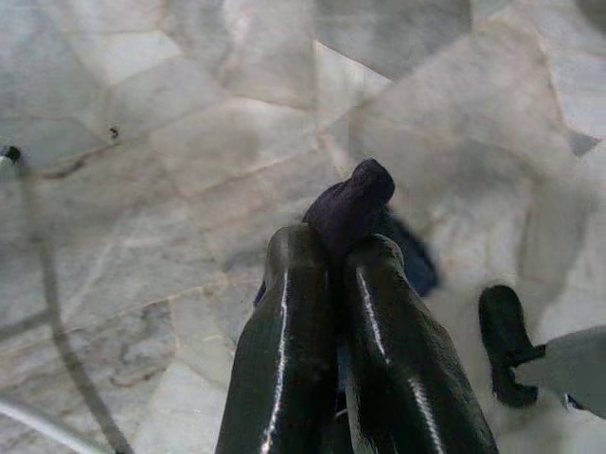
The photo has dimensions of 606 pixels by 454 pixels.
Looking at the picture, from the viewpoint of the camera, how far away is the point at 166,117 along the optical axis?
0.696 metres

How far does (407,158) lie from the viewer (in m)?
0.677

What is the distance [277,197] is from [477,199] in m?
0.347

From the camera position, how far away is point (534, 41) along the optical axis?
0.714 meters

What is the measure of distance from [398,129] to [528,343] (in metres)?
0.412

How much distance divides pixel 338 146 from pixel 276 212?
16.1 centimetres

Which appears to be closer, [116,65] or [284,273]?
[284,273]

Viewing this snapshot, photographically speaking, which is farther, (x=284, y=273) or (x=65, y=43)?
(x=65, y=43)

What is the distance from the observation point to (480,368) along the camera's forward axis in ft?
2.038

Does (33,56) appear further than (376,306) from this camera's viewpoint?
Yes

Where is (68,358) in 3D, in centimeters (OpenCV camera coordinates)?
(-39.1, 21.9, 63.2)

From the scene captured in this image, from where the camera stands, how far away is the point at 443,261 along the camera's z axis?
2.130 feet

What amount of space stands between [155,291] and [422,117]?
0.555 metres

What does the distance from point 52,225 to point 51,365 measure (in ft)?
0.769

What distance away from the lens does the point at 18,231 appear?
0.664 metres

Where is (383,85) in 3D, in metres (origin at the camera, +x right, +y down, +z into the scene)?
(0.141, -0.256, 0.696)

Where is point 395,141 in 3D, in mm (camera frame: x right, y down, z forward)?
(159, -151, 681)

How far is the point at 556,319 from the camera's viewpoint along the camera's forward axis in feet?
2.075

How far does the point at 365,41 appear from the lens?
0.710 m

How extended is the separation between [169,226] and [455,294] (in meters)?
0.497

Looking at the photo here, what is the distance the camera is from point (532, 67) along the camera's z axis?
2.318 ft
